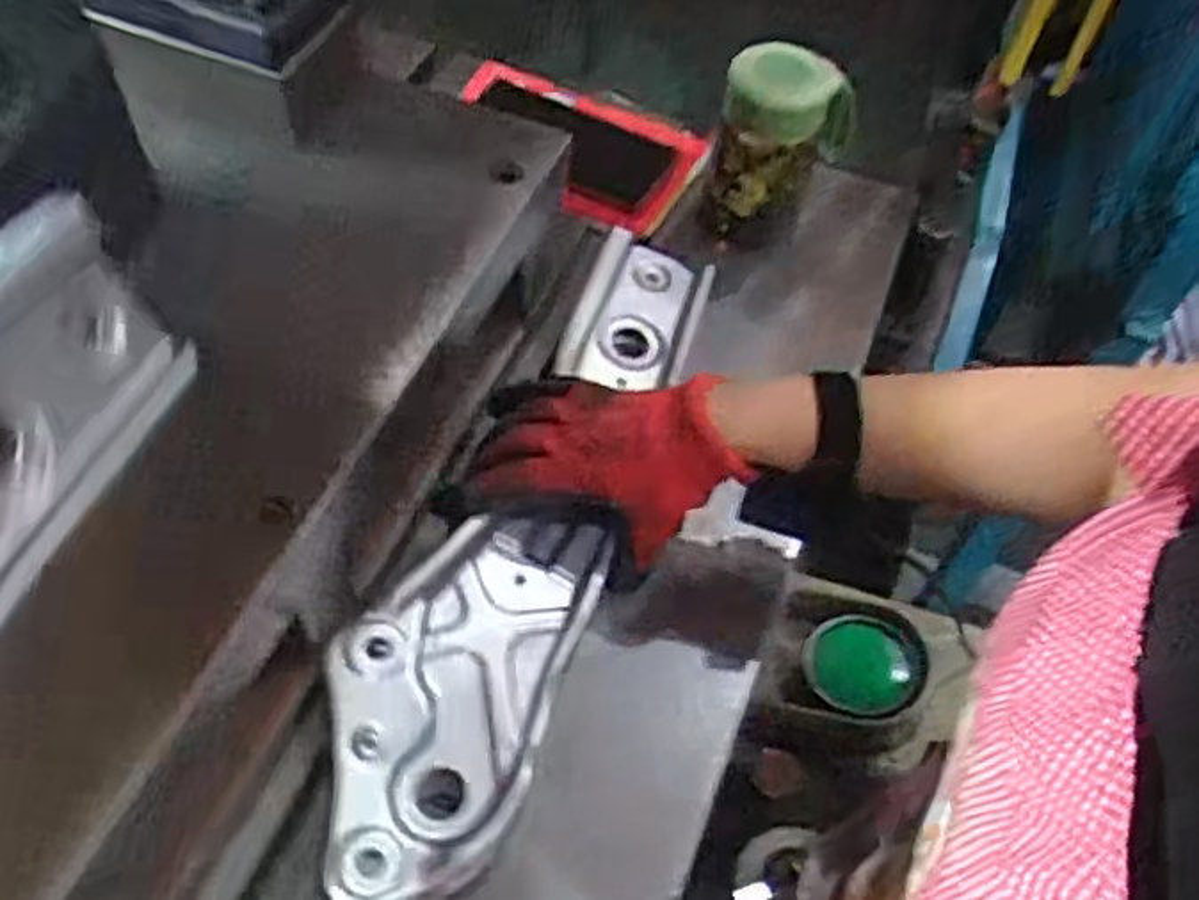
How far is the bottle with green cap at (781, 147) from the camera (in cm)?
69.6
